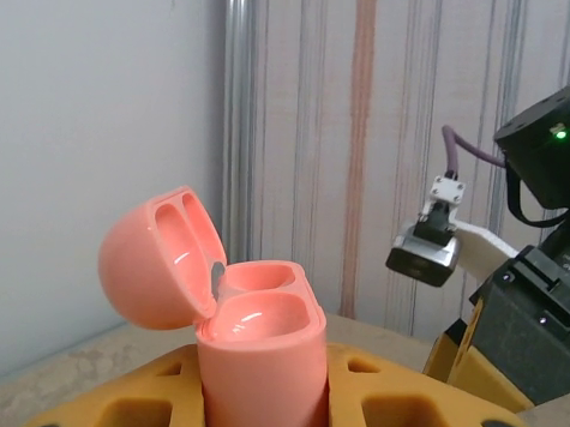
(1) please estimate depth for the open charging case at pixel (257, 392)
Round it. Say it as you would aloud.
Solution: seven centimetres
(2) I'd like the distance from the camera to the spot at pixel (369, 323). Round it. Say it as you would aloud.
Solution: eighty-five centimetres
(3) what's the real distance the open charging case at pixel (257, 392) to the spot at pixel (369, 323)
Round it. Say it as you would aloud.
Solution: eighty-one centimetres
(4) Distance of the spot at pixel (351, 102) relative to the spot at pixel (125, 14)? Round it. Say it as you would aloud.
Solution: forty centimetres
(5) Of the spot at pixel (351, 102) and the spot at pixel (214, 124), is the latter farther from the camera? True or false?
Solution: true
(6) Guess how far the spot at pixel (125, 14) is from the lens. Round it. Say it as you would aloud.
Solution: seventy-four centimetres
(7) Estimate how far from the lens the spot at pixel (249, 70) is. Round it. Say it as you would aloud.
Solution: ninety centimetres
